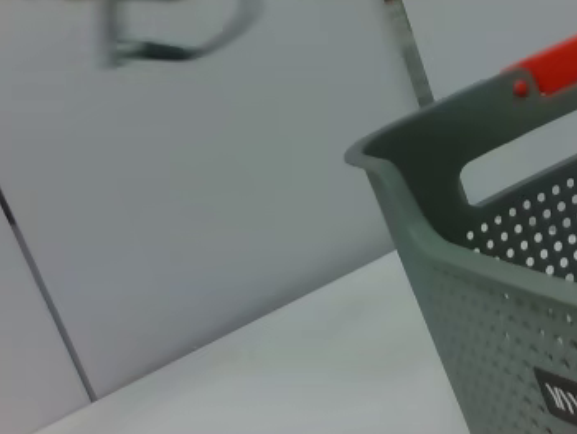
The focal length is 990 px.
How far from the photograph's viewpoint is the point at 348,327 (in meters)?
0.810

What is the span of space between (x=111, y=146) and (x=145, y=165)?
0.114 feet

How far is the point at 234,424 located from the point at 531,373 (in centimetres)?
35.5

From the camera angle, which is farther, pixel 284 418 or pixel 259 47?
pixel 259 47

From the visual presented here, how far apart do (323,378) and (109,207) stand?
252 mm

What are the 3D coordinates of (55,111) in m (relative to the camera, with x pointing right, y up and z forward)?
(-0.195, 0.089, 0.834)

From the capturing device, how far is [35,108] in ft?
2.715

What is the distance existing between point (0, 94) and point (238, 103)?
0.665 ft

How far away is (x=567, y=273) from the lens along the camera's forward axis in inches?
22.94

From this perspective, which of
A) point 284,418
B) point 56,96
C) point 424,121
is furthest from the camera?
point 56,96

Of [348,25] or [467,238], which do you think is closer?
[467,238]

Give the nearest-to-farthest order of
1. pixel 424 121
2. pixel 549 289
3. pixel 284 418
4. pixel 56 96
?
pixel 549 289, pixel 424 121, pixel 284 418, pixel 56 96

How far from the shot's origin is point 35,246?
845 mm

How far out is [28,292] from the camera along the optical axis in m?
0.849

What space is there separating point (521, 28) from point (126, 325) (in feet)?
1.379

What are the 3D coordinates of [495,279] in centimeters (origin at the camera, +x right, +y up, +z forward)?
(7.8, -2.4, 38.1)

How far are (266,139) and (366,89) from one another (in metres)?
0.108

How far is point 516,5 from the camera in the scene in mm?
791

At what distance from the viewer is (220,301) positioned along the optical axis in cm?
90.8

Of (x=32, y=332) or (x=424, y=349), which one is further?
(x=32, y=332)

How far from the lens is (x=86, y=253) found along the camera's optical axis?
86.1cm

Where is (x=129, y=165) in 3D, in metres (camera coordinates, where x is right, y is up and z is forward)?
(-0.138, 0.044, 0.861)

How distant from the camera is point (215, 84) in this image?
0.875 metres
